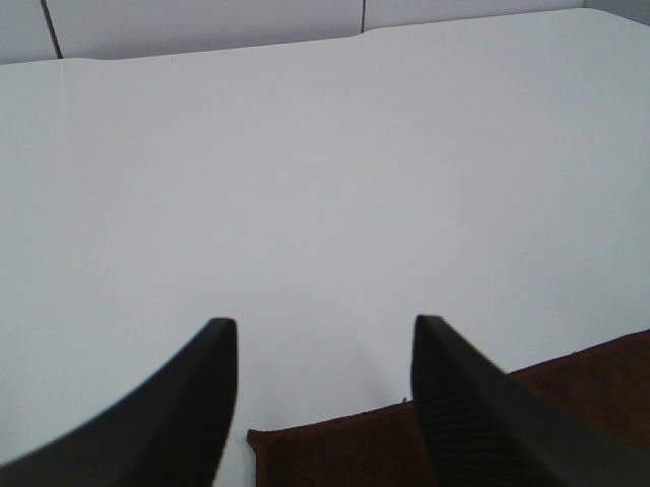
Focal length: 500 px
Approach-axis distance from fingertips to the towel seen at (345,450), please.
0.076 m
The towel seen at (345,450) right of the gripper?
yep
